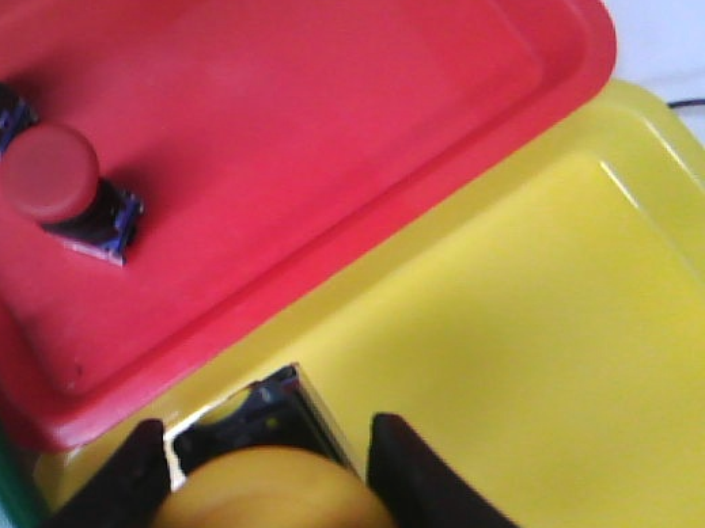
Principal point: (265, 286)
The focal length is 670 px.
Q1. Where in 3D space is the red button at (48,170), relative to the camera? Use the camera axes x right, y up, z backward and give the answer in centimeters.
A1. [-8.4, 4.5, -26.0]

